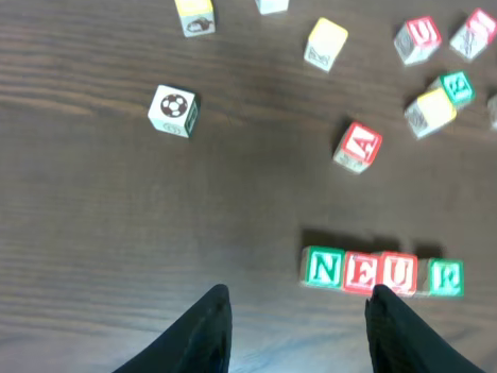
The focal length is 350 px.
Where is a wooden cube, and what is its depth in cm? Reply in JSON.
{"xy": [417, 37], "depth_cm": 33.3}
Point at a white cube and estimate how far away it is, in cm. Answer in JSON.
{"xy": [475, 36], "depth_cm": 34.6}
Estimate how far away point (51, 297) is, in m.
0.261
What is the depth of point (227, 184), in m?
0.302
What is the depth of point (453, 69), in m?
0.366
